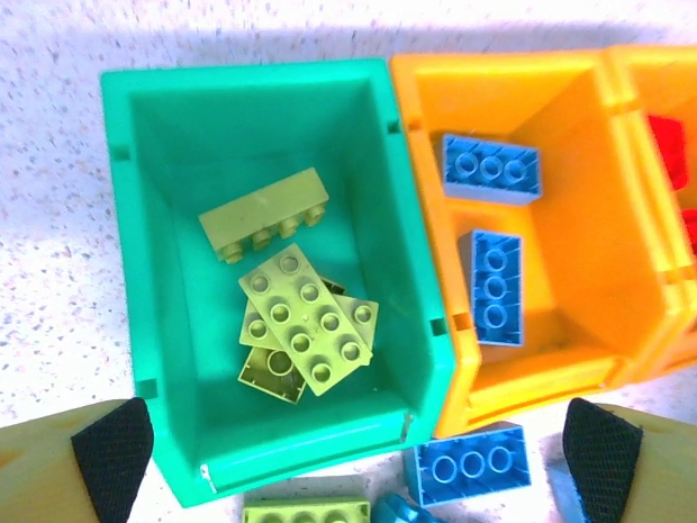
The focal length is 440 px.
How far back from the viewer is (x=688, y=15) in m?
0.356

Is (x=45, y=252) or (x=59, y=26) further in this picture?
(x=59, y=26)

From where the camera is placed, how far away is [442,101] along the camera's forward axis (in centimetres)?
22.9

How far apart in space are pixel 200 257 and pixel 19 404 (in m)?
0.111

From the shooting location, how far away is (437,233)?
0.607 ft

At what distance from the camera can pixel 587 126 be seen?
232 millimetres

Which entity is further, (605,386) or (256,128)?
(605,386)

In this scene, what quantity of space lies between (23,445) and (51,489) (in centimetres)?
1.1

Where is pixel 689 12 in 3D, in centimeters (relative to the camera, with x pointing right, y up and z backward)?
(28.2, 20.5, -35.7)

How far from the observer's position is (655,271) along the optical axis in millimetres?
207

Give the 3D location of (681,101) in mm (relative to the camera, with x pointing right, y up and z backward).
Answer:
(225, 108, -291)

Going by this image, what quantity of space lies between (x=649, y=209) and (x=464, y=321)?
115mm

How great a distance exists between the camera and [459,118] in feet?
0.827

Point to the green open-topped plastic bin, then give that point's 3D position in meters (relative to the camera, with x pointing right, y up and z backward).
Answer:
(251, 84), at (-0.041, 0.074, -0.183)

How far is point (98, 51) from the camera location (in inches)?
9.97

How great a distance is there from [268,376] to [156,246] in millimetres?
83

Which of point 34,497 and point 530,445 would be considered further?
point 530,445

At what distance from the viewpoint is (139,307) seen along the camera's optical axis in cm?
15.8
